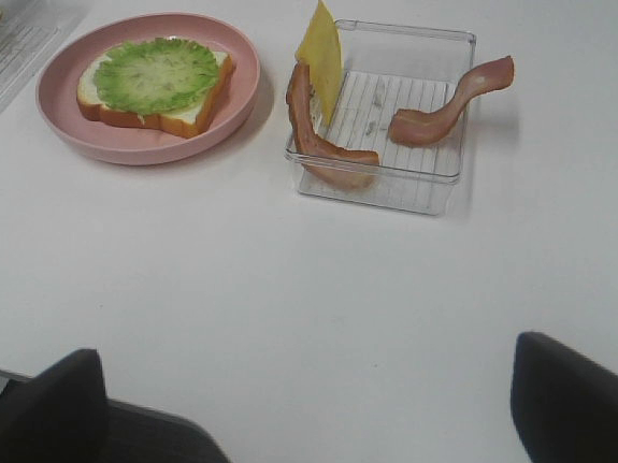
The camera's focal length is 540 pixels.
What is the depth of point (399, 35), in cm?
50.9
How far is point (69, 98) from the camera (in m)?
0.50
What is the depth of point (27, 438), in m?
0.09
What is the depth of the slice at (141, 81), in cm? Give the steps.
True span ≈ 12.7 cm
Edge pixels: (84, 72), (217, 93)
Span in the image = √((217 − 84)² + (93 − 72)²) = 135 px
Distance = focal length × true span ÷ span in the image = 540 × 12.7 ÷ 135 = 50.8 cm
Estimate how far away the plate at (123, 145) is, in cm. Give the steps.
True span ≈ 19.4 cm
Edge pixels: (40, 111), (259, 68)
Span in the image = √((259 − 40)² + (111 − 68)²) = 223 px
Distance = focal length × true span ÷ span in the image = 540 × 19.4 ÷ 223 = 47.0 cm
